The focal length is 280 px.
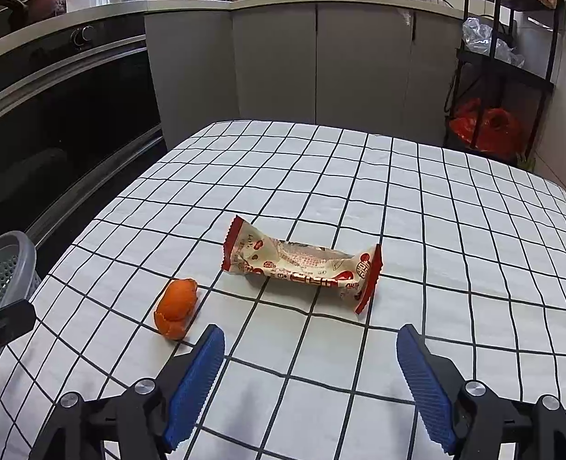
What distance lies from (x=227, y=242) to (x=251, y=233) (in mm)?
23

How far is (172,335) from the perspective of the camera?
0.533 feet

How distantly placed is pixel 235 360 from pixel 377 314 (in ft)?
0.320

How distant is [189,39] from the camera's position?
2.497 ft

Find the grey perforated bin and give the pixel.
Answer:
[0,265]

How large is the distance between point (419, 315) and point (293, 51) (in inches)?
43.38

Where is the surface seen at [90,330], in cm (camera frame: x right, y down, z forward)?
(-15.7, 7.3, 17.9)

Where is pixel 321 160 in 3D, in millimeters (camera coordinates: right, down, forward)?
(48, -91, 357)

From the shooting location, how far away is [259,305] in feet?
0.625

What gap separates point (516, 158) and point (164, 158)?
33.68 inches

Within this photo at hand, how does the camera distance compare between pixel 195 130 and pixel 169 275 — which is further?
pixel 195 130

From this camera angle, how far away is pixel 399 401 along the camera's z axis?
5.04 inches

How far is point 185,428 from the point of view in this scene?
6.4 cm

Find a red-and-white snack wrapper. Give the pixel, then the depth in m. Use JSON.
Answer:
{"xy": [304, 269], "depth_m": 0.194}

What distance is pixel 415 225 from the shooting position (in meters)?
0.247

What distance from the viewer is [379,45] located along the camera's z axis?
2.744ft

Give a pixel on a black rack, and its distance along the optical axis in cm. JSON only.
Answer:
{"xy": [505, 69], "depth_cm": 45.7}

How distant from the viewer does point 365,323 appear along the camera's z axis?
172 mm

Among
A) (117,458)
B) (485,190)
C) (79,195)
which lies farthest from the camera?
(79,195)

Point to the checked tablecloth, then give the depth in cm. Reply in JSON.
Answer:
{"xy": [469, 234], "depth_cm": 23.2}

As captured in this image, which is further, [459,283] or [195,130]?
[195,130]

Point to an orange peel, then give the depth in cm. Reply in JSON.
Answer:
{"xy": [177, 302], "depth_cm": 17.4}
